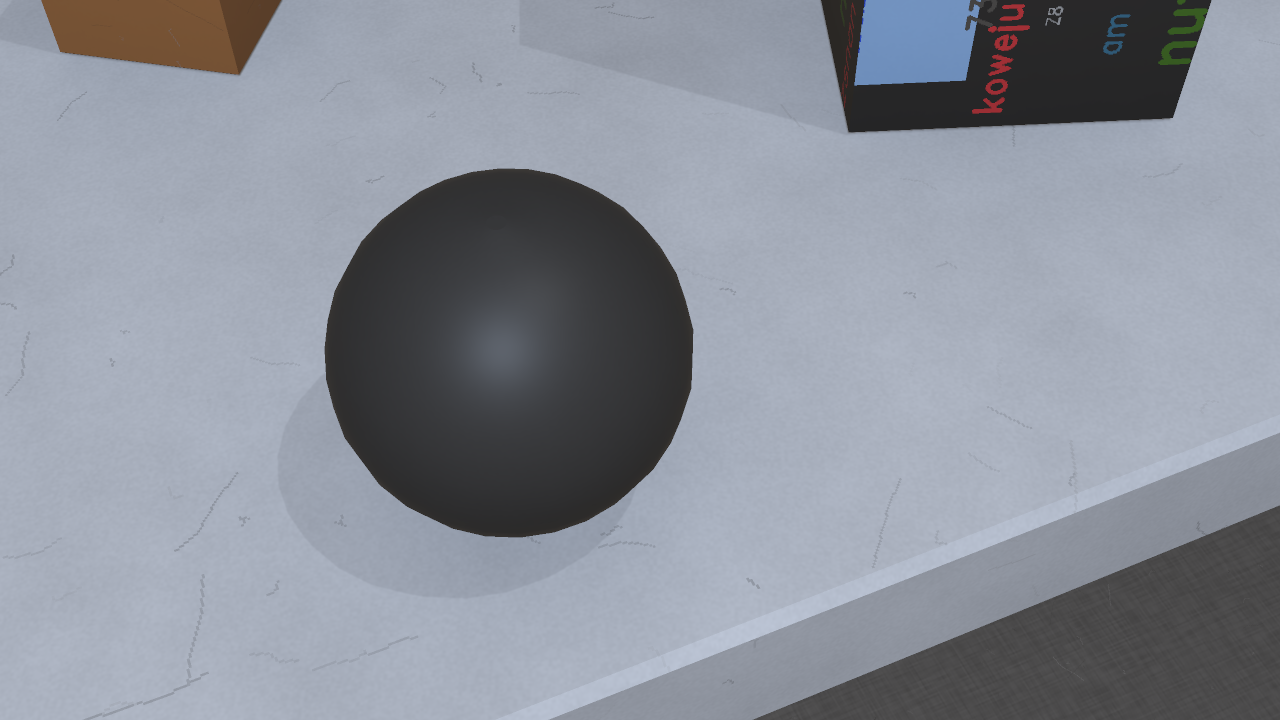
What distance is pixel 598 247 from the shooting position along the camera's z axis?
208 mm

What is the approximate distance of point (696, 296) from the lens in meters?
0.269

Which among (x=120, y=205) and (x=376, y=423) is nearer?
(x=376, y=423)

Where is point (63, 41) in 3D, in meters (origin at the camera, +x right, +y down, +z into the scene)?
(-0.114, -0.063, 0.310)

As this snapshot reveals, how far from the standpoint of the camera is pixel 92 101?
303mm

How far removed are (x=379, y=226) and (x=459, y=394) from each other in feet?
0.102

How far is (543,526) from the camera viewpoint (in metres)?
0.216

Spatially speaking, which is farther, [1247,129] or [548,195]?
[1247,129]

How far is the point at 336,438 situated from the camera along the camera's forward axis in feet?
0.819

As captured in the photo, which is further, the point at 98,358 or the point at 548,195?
the point at 98,358

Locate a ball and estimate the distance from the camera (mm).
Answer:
(509, 352), 199 mm

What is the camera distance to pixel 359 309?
208 millimetres

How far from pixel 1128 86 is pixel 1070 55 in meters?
0.015

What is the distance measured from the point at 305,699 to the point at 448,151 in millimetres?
114

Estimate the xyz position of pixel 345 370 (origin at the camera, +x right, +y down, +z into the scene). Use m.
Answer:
(-0.040, 0.001, 0.210)

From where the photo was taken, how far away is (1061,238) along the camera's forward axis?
0.277 metres

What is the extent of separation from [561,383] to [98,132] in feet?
0.465

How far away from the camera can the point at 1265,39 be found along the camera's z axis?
312 millimetres
